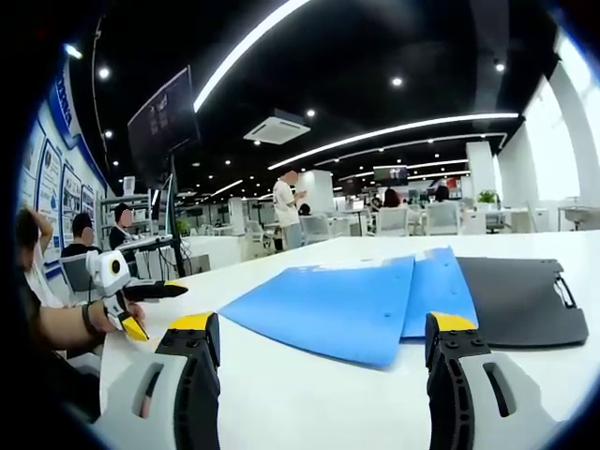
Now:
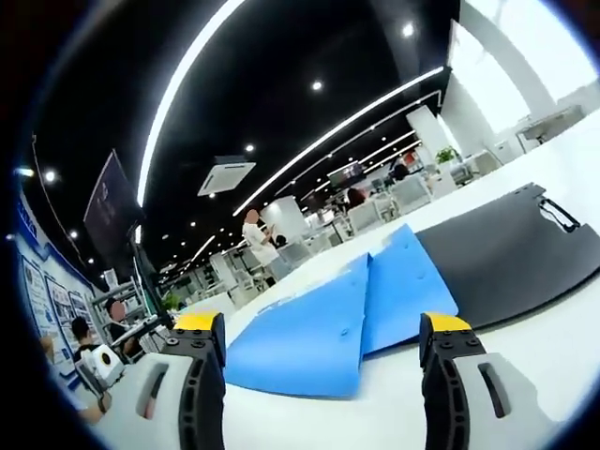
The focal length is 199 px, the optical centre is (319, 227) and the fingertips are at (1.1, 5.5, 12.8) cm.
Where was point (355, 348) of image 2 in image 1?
[397, 330]
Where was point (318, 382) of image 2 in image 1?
[353, 348]
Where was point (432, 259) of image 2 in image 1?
[467, 283]
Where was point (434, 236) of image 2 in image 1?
[469, 266]
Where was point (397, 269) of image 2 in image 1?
[437, 280]
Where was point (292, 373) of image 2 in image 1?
[326, 336]
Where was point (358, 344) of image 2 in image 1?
[400, 329]
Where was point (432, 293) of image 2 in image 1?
[461, 309]
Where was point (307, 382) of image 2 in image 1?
[340, 346]
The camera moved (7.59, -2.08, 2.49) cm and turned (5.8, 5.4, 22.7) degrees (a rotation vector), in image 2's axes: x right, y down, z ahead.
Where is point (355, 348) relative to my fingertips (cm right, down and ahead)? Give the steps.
In image 1: (397, 330)
Lens distortion: too large to triangulate
Depth: about 16.5 cm
Right of the camera: about 3.5 cm
Down from the camera: about 11.7 cm
Offset = (right, down, depth) - fingertips = (3.5, 11.7, 16.5) - (1.1, 5.5, 12.8) = (2.4, 6.2, 3.7) cm
If I closed now, would that point be between the fingertips? no
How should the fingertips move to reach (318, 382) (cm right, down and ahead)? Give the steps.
In image 1: (353, 348)
Lens distortion: too large to triangulate
Depth: about 15.1 cm
Right of the camera: about -0.2 cm
Down from the camera: about 15.1 cm
Offset = (right, down, depth) - fingertips = (-0.2, 15.1, 15.1) - (1.1, 5.5, 12.8) = (-1.3, 9.6, 2.3) cm
If I closed now, would that point be between the fingertips? no
